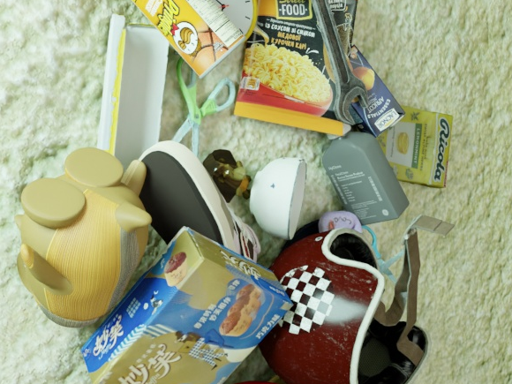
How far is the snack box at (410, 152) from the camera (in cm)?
127.3
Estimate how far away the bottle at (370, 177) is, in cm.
118.9
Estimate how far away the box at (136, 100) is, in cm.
98.2
